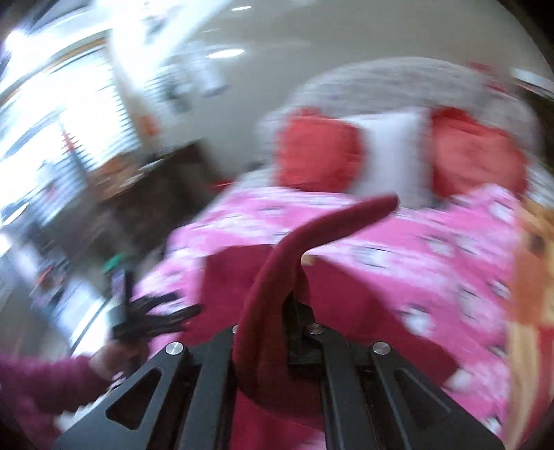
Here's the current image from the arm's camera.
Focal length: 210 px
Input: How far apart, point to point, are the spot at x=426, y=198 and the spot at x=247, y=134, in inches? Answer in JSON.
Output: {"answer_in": 51.7}
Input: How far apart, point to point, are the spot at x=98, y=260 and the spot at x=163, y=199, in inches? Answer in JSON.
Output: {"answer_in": 41.4}
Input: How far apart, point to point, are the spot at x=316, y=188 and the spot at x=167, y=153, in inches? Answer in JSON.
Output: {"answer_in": 80.6}
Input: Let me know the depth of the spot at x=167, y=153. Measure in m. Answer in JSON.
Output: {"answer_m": 2.042}
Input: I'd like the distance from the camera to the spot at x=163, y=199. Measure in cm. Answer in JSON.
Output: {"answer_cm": 215.4}
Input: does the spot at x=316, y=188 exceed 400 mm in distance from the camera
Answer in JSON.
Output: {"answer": true}
